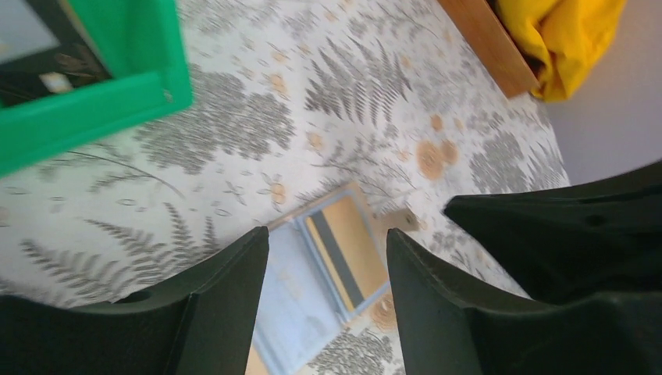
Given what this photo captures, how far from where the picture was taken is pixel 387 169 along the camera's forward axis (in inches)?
13.52

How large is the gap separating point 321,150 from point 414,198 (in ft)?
0.40

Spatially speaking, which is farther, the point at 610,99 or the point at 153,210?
the point at 610,99

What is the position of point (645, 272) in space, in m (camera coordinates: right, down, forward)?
(0.150, 0.039, 0.159)

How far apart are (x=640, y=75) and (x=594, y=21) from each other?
143 mm

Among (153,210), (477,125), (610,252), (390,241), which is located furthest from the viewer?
(477,125)

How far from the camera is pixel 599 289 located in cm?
17.3

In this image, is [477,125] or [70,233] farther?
[477,125]

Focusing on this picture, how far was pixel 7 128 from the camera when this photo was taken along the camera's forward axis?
0.504ft

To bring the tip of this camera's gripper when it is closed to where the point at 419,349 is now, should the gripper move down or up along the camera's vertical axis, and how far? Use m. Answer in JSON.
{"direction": "down", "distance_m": 0.027}

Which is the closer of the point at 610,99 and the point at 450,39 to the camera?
the point at 450,39

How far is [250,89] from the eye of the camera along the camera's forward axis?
274 millimetres

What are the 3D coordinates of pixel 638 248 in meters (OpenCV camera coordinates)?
(0.146, 0.027, 0.158)

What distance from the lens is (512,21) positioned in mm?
457

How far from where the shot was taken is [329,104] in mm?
317

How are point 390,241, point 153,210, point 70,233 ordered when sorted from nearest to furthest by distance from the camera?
1. point 390,241
2. point 70,233
3. point 153,210

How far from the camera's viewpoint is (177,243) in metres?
0.22

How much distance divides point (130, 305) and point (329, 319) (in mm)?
215

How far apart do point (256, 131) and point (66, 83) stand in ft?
0.40

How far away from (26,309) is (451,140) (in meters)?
0.43

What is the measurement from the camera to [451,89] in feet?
1.45

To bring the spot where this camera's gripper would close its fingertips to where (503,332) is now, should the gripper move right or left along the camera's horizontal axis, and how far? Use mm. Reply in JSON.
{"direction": "right", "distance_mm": 28}

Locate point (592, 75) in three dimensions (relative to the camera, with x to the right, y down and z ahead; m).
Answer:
(0.453, -0.202, 0.580)

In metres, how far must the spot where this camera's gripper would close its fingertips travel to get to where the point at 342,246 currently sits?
0.14

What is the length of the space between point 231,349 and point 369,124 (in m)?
0.28

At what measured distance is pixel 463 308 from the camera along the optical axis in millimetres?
65

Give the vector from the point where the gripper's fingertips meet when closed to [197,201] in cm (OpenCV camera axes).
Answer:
(-9.1, -1.1, 8.3)
